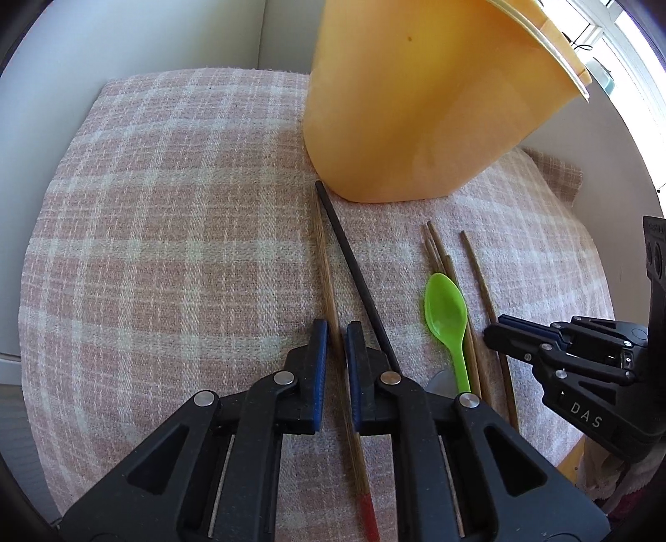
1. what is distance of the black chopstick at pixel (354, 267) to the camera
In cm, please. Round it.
14 cm from the camera.
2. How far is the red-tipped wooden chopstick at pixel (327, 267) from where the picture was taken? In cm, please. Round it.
Maybe 13 cm.
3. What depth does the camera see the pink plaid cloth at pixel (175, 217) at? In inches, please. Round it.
Maybe 5 in.
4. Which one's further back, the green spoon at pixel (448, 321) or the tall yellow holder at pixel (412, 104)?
That's the green spoon.
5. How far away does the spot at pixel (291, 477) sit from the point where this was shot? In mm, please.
The depth is 91 mm.
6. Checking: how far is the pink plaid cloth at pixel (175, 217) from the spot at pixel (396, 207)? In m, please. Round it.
Just about 0.13 m.
